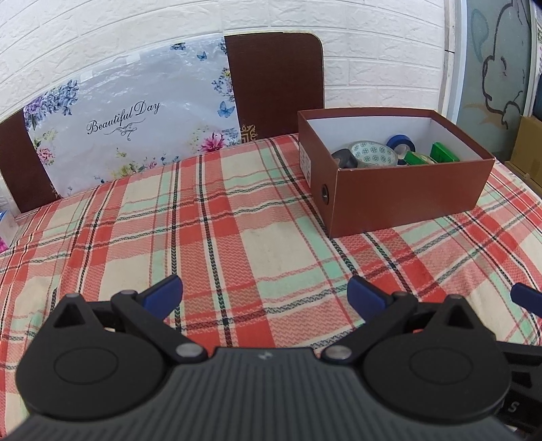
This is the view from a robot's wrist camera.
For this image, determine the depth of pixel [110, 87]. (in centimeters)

The camera is 38.6 cm from pixel [110, 87].

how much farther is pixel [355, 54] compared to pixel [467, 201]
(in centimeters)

Pixel [355, 54] is farther by 18.9 cm.

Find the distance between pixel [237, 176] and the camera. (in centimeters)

Looks like 43.5 cm.

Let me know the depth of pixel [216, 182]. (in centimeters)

Looks like 42.4 cm.

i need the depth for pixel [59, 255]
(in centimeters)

Depth: 32.1 cm.

